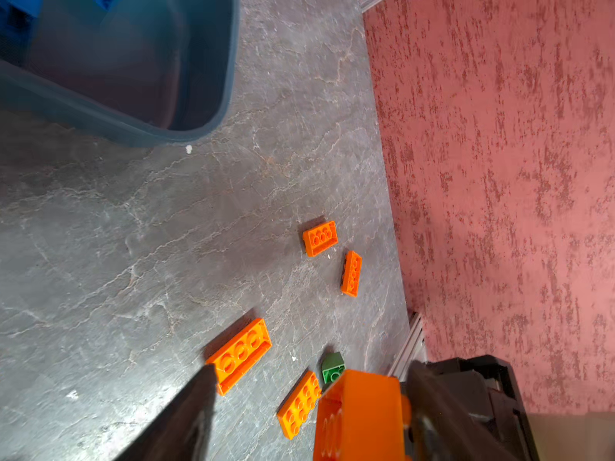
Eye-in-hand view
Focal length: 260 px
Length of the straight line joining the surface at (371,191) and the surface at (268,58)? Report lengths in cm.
29.1 cm

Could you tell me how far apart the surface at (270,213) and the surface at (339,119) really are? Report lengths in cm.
23.0 cm

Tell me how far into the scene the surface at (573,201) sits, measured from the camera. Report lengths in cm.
46.3 cm

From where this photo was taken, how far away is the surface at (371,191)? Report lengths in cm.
51.5 cm

